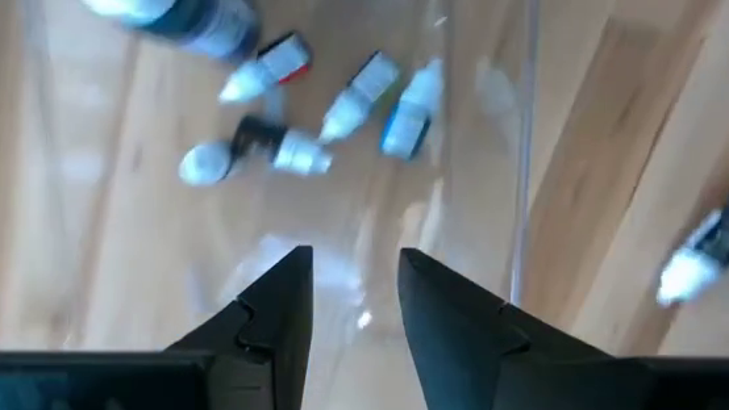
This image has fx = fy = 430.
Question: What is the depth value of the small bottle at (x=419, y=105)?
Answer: approximately 21.3 cm

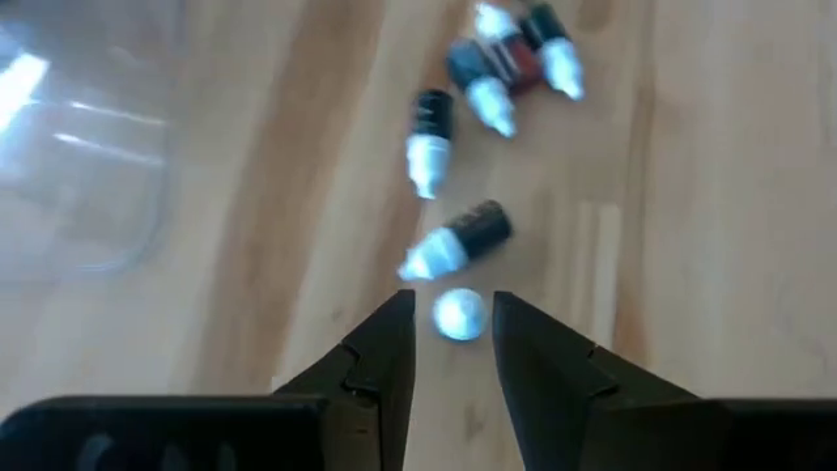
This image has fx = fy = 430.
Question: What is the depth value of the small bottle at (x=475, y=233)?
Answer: approximately 17.5 cm

